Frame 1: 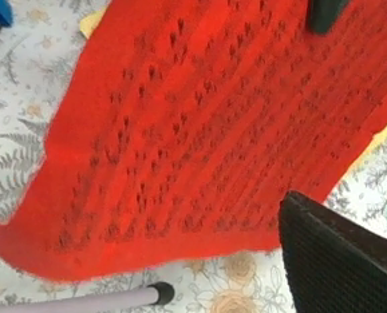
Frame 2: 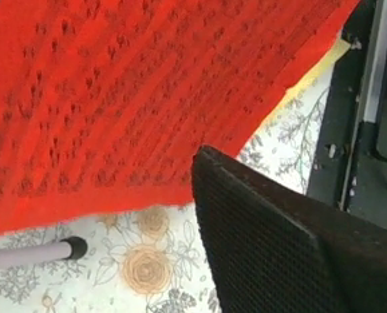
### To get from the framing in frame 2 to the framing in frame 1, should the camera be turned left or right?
Left

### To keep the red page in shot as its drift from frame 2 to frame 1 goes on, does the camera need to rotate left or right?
Right

